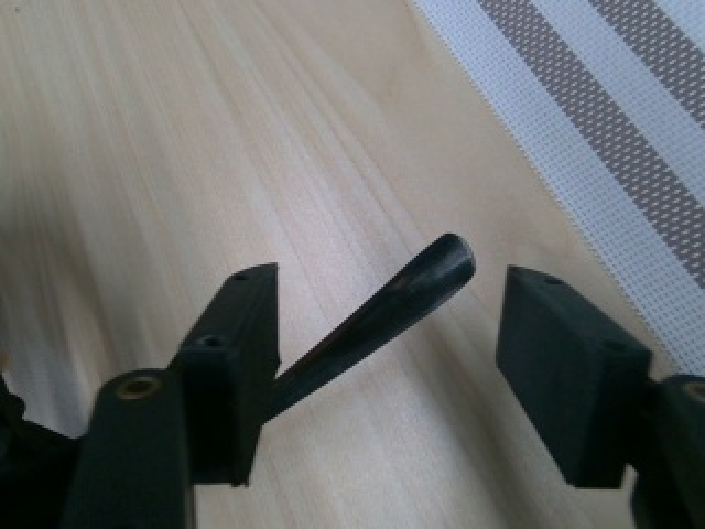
Does the point at (x=228, y=492) lie farther from the camera than the point at (x=615, y=373)? True or false? Answer: true
What's the camera's distance to the point at (x=690, y=305)? Answer: around 11.6 centimetres
Find the difference in distance from the camera, the point at (x=126, y=122) versus the point at (x=16, y=452). Answer: around 6.7 centimetres
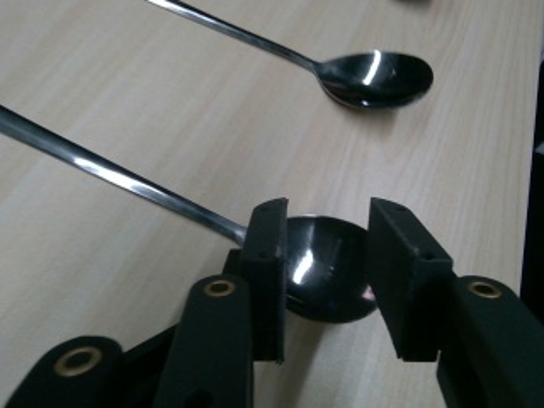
Does the point at (x=48, y=211) lie farther from the camera than the point at (x=334, y=28)? True or false? Answer: false
What's the camera's distance to the point at (x=186, y=92)? Answer: around 15.8 centimetres
Find the difference in distance from the camera, the point at (x=335, y=143) versus the point at (x=429, y=281). Answer: around 8.9 centimetres
